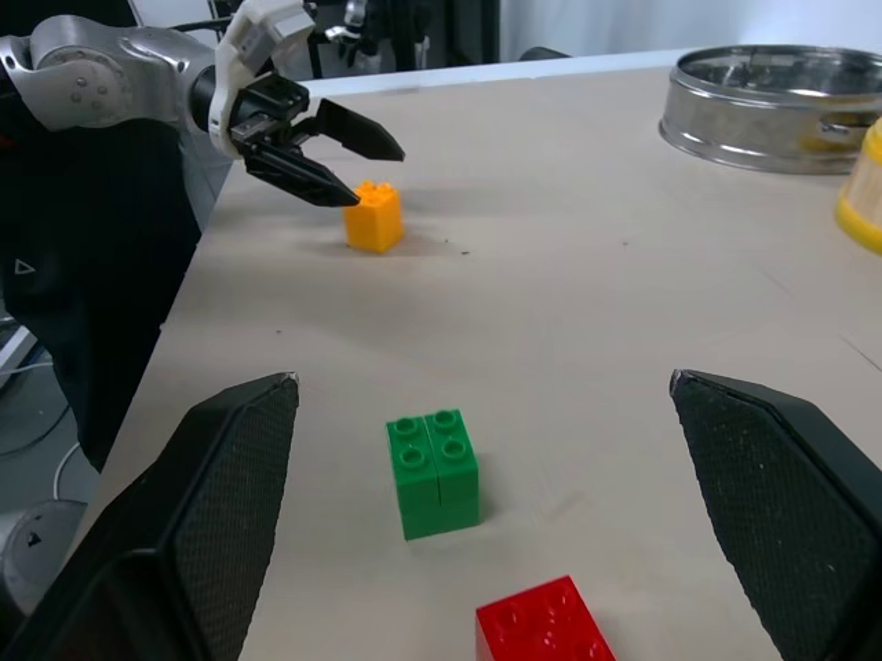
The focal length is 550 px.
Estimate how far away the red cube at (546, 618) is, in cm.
15.0
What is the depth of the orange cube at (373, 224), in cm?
37.4
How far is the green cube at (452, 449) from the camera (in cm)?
19.7
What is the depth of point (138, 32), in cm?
37.1
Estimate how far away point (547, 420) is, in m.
0.251
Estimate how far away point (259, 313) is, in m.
0.330
